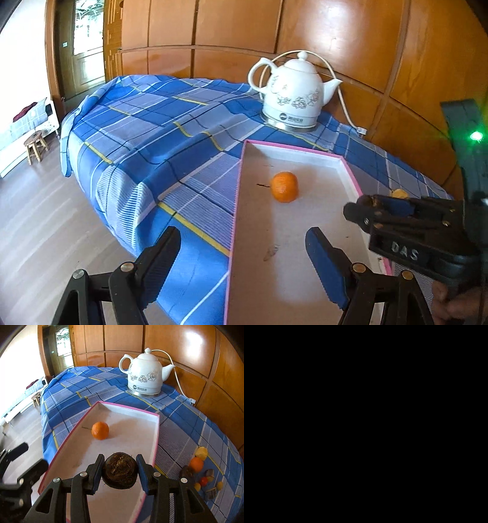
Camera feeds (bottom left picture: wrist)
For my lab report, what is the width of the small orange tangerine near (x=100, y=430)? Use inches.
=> 1.6 inches, roughly.
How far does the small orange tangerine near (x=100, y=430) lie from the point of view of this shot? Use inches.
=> Around 7.7 inches.
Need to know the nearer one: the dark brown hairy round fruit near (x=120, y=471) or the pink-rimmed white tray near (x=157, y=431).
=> Closer: the dark brown hairy round fruit
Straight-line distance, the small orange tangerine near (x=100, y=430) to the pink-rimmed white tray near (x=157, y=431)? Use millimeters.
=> My estimate is 125 millimeters.
